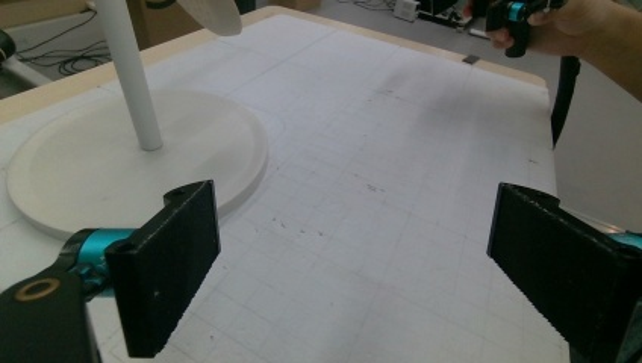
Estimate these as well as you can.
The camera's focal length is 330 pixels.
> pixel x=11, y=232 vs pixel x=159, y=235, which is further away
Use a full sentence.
Out of pixel x=11, y=232 and pixel x=159, y=235, the one further from the camera is pixel x=11, y=232.
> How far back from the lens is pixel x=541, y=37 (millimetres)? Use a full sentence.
The range from the camera to pixel x=541, y=37 is 392 millimeters.
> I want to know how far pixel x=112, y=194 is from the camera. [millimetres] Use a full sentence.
The camera's distance to pixel x=112, y=194 comes out to 252 millimeters.
